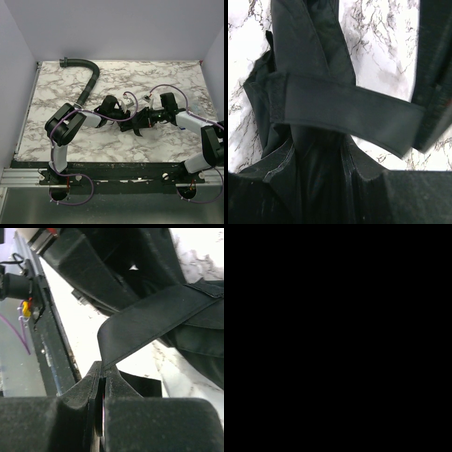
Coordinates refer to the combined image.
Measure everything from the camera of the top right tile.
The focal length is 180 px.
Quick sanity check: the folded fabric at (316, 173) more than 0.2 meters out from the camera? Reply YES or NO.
NO
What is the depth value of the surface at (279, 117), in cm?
9.4 centimeters
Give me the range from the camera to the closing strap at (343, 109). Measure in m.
0.090 meters
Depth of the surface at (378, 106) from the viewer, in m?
0.088 meters
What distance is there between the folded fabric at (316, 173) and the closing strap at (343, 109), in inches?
1.6 inches
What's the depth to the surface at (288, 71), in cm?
9.5 centimeters
